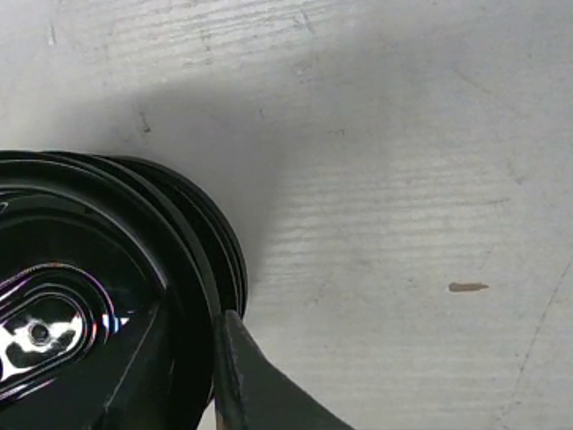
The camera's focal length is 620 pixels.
> Compare the depth of point x=444, y=253 and point x=51, y=407. Which is farther?
point x=444, y=253
> Verify: point x=387, y=2 has smaller depth from the camera than point x=324, y=388. (yes/no)
yes
> Give me the direct distance from point x=512, y=351 to point x=444, y=253. (in inches) Round it. Just the number.
2
> Quick one: depth of point x=512, y=351? (in inches) Round it. Just the number.
9
> What distance separates point x=414, y=301 from the camera? (in inches) Round it. Just the number.
9
> Give the depth of point x=247, y=204 relative to the camera. (in inches) Round it. Just the number.
9
> How far is point x=51, y=407 away from point x=387, y=2? (in inches) Round it. Just the number.
6
